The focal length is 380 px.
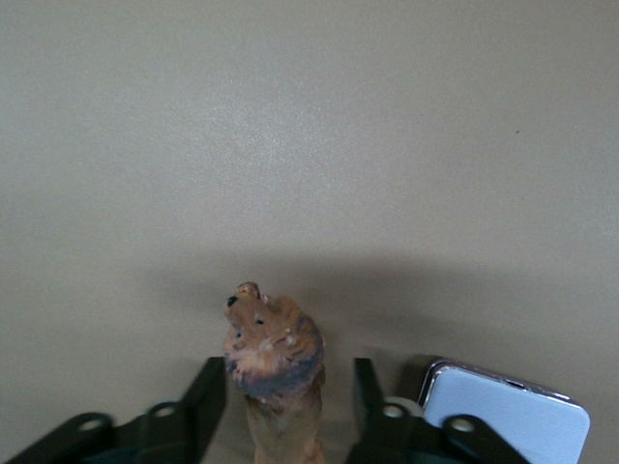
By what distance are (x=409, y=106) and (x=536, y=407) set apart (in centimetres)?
15.6

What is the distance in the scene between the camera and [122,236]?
0.19 meters

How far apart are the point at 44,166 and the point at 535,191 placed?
0.24m

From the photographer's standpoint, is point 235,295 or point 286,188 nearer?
point 235,295

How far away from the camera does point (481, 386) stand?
0.18m

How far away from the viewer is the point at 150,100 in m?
0.18

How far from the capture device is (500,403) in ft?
0.58

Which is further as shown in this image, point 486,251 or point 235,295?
point 486,251

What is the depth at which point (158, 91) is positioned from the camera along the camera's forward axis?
7.13 inches

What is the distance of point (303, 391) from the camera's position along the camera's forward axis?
0.13m

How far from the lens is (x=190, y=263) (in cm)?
18.6

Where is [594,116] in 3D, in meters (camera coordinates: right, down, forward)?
(0.135, -0.057, 0.178)

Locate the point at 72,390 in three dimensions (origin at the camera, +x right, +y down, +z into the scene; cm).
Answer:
(-12.4, 7.9, 19.1)

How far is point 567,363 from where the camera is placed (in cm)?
18.6

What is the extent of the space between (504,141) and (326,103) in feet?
0.29

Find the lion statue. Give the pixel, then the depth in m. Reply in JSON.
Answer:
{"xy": [278, 365], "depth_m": 0.117}

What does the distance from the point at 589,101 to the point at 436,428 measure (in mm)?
168
